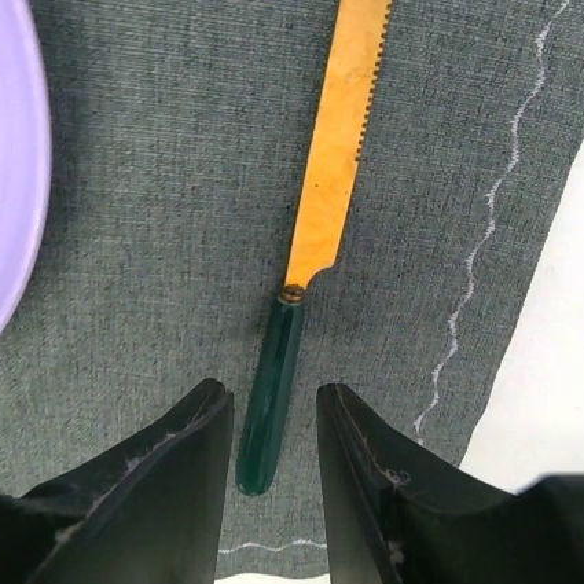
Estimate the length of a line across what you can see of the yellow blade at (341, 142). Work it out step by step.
Actual size ~ 1.5 cm
Opposite edges: (312, 137), (361, 147)
Size in the image = sqrt((361 - 312)**2 + (147 - 137)**2) = 50 px
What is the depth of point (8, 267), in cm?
14.0
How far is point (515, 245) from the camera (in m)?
0.182
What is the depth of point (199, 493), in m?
0.099
